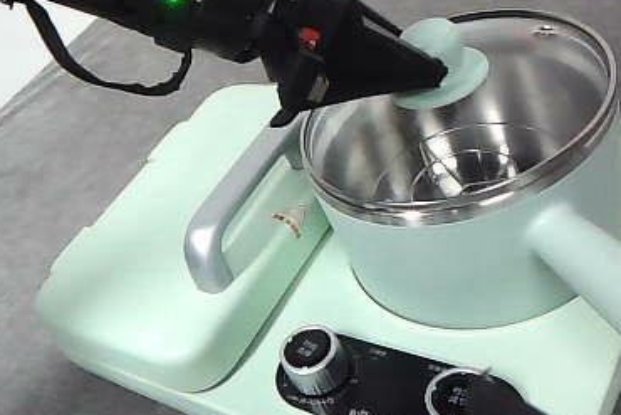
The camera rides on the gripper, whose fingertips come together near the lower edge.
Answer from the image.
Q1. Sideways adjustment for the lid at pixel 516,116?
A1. 0.147 meters to the right

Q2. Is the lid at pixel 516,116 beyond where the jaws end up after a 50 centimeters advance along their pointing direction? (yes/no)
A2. no

